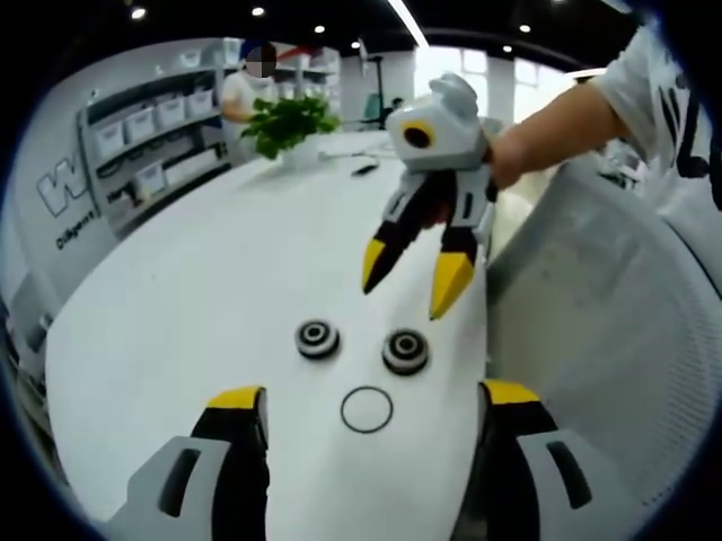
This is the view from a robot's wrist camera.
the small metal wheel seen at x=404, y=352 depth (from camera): 20.2 cm
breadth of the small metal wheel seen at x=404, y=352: 4.0 cm
